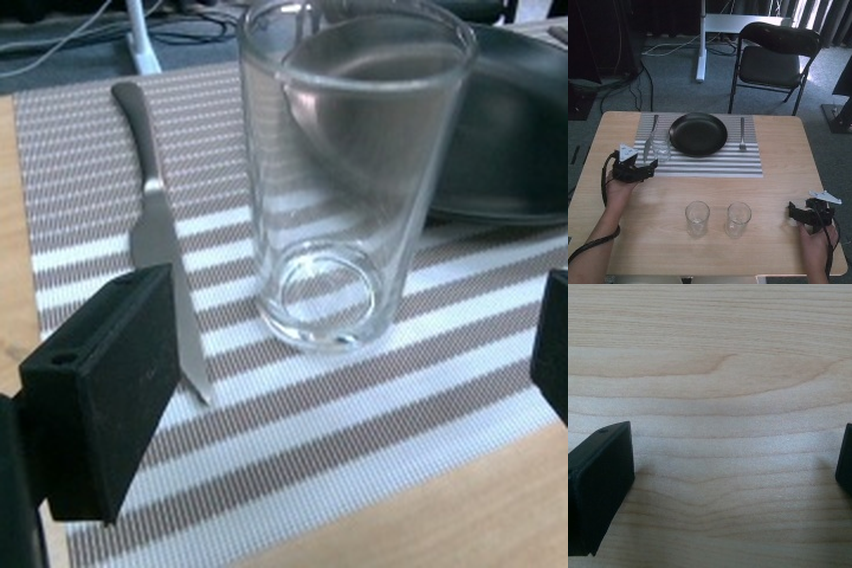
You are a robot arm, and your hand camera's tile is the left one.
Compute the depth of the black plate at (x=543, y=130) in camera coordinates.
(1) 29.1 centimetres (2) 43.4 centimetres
1
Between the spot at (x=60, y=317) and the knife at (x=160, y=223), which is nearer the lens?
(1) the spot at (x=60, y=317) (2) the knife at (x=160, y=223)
1
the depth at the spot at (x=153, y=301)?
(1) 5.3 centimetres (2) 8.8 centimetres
2
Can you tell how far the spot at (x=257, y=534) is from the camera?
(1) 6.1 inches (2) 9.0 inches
1
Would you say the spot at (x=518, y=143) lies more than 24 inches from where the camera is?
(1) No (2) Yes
1
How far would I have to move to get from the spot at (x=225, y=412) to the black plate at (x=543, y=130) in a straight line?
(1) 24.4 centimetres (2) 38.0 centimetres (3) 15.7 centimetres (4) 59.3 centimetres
1
